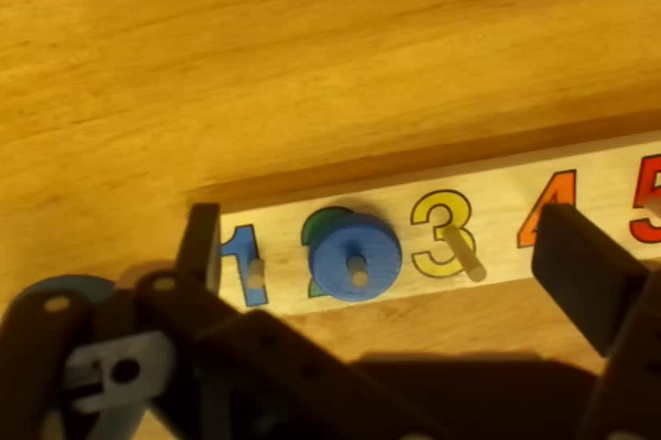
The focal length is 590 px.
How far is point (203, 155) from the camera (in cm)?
24.2
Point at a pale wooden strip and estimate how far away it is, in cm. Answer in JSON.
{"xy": [496, 188], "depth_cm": 23.9}
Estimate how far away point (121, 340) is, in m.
0.109
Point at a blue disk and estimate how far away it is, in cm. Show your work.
Location: (334, 259)
Edges: (307, 247), (401, 264)
Size in the image = √((401 - 307)² + (264 - 247)²) = 96 px
Actual size ≈ 3.9 cm
Distance from the camera = focal length × actual size / size in the image = 590 × 3.9 / 96 = 24.0 cm
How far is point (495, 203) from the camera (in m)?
0.242
